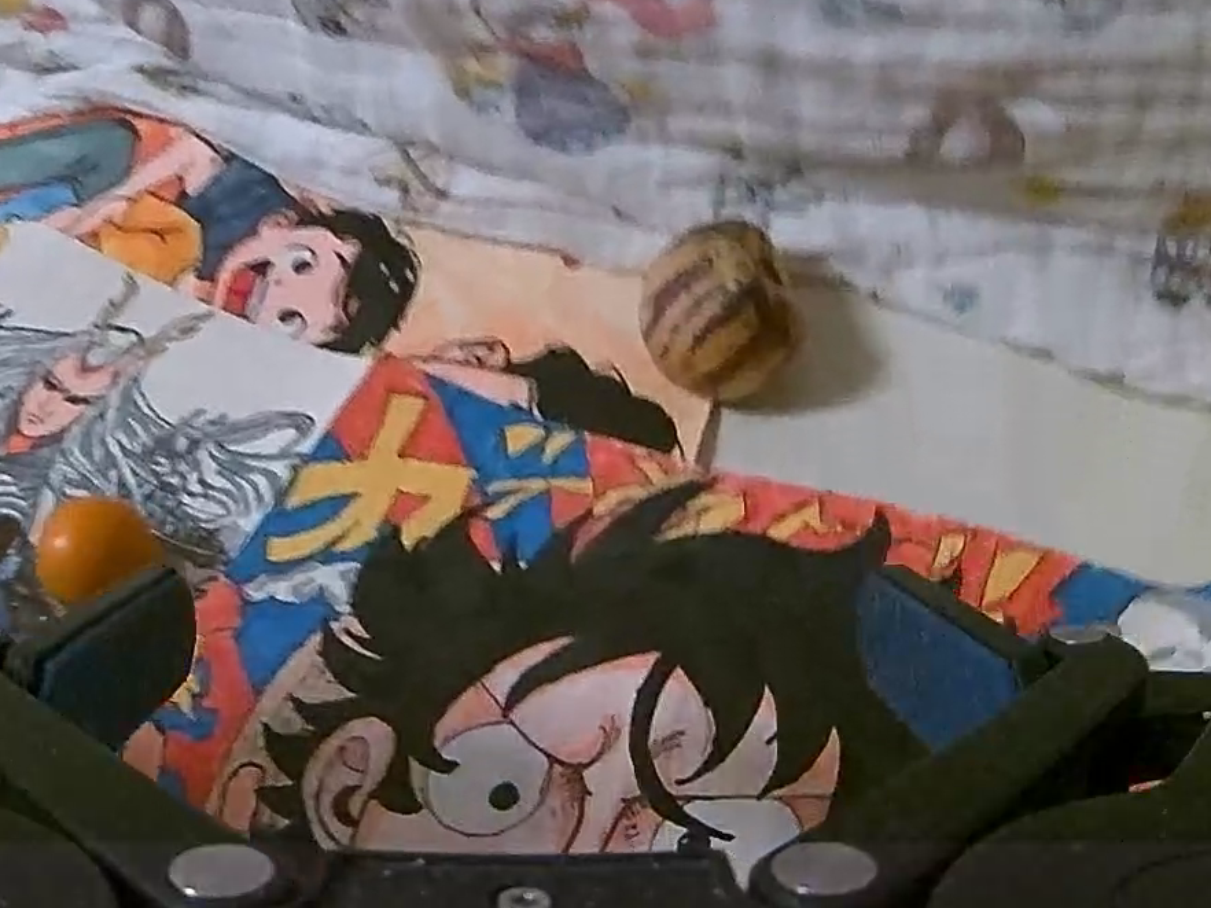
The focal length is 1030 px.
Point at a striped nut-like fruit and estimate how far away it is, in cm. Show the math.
Position in the image: (722, 326)
Edges: (687, 232), (746, 399)
Size in the image = sqrt((746 - 687)**2 + (399 - 232)**2) = 177 px
Actual size ~ 5.1 cm
Distance from the camera = focal length * actual size / size in the image = 1030 * 5.1 / 177 = 29.7 cm
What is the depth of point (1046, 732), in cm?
7.0
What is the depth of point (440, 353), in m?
0.338
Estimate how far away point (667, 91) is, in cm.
31.4
